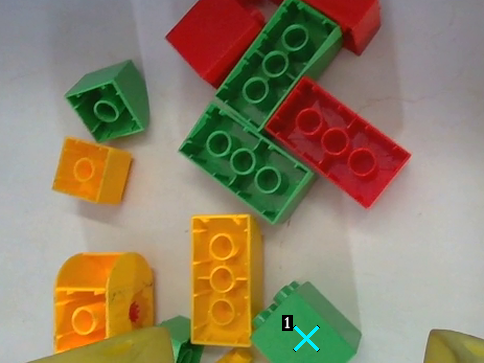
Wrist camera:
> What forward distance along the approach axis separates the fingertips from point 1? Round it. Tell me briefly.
About 7 centimeters, forward only.
